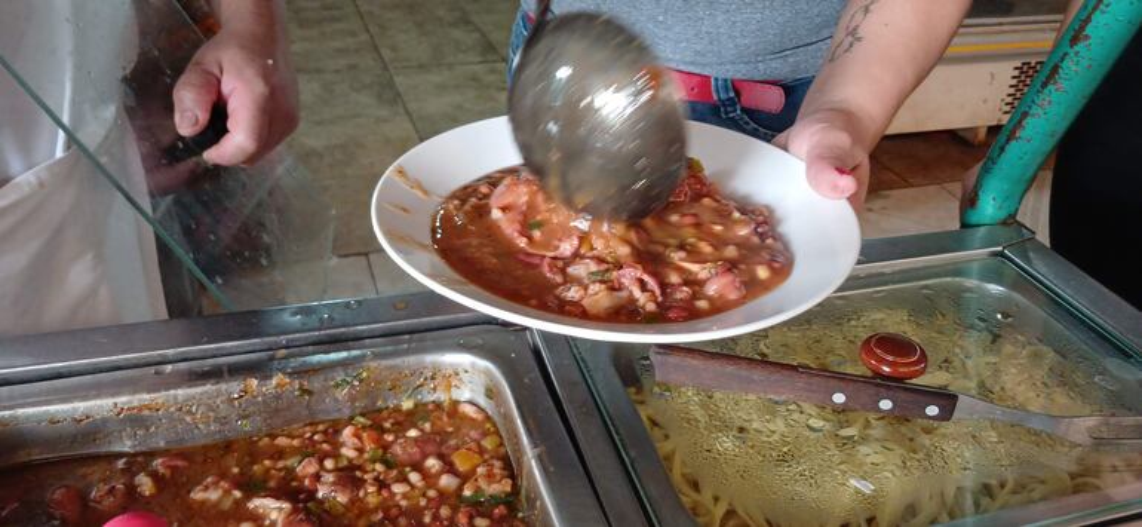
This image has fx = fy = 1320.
Query: If I'm looking through this camera, how far away is the metal ladle near (596, 118)? (Unit: mm) Roughly is fine. Answer in a sentence.
Result: Relative to the camera, the metal ladle near (596, 118) sits at a depth of 634 millimeters.
Query: Grasp planning: width of the metal ladle near (596, 118)? (Unit: mm) Roughly is fine. Answer in a sentence.
Result: Measured across, the metal ladle near (596, 118) comes to 80 millimeters.
Query: Longest side of the plate of stew near (617, 264) — how long? (Unit: mm) Roughly is fine. Answer in a sentence.
Result: Along its longest axis, the plate of stew near (617, 264) measures 253 millimeters.
Query: how far apart the metal ladle near (596, 118) and the plate of stew near (617, 264)
(Unit: mm) Roughly is fine. Answer in a sentence.
Result: The estimated distance from the plate of stew near (617, 264) to the metal ladle near (596, 118) is 81 millimeters.
